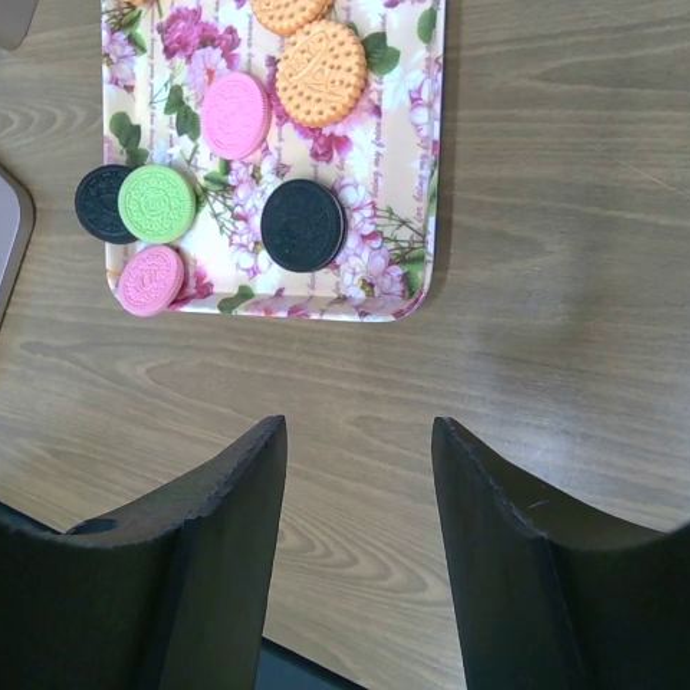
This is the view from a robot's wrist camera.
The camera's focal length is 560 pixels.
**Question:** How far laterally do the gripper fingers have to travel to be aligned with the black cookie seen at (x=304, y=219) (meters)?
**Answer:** It comes to 0.03 m to the left.

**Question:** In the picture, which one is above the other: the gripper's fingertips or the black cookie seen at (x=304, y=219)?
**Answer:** In the picture, the black cookie seen at (x=304, y=219) is above the gripper's fingertips.

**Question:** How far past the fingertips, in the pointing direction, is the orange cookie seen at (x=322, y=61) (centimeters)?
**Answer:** Approx. 19 cm.

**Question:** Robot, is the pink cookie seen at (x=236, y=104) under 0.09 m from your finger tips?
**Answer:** nope

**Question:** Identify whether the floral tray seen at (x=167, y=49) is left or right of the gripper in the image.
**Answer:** Left, I think.

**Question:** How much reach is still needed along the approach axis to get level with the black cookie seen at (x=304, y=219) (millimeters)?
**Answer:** That'd be 145 mm.

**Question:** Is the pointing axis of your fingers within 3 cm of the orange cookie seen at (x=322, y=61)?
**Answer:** yep

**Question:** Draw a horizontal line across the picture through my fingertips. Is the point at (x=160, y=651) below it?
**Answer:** Yep.

